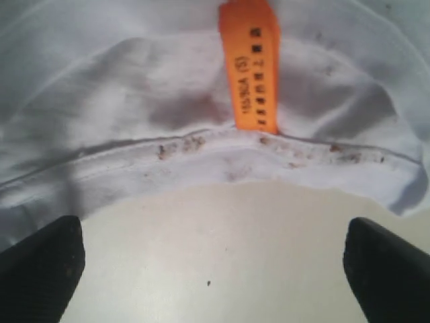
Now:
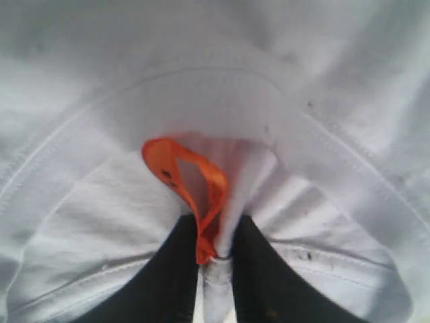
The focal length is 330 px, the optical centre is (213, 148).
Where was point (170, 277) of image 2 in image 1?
on the gripper
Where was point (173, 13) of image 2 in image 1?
out of view
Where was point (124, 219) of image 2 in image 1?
[130, 104]
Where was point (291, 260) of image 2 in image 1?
[286, 156]
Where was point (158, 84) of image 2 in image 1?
out of view
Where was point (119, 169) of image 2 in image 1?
[130, 47]
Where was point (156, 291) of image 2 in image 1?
on the gripper
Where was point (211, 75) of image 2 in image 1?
out of view
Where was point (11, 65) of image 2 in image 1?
out of view
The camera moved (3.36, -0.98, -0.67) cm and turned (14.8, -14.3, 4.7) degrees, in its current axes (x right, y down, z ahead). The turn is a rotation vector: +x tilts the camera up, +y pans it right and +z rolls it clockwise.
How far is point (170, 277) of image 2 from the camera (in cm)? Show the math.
Match in image 1: it moves with the camera, so can't triangulate
Depth by eye ≈ 7.7 cm
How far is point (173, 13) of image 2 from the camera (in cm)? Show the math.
Match in image 1: out of view, so can't triangulate
Depth by eye ≈ 10.4 cm
